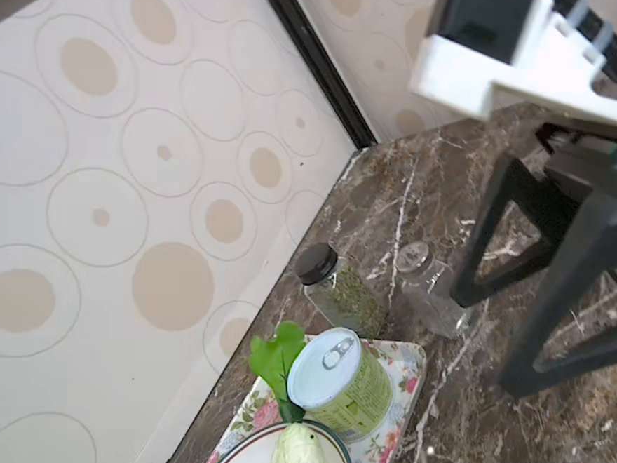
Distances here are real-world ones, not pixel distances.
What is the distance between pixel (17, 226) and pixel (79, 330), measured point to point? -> 11.3cm
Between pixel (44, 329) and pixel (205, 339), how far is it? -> 17.7cm
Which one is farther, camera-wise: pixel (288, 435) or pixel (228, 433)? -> pixel (228, 433)
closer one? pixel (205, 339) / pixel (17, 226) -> pixel (17, 226)
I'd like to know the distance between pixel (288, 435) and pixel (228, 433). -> 13.7cm
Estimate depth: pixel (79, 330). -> 57.3cm
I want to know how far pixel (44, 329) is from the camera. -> 55.2cm
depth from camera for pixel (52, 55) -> 59.5cm
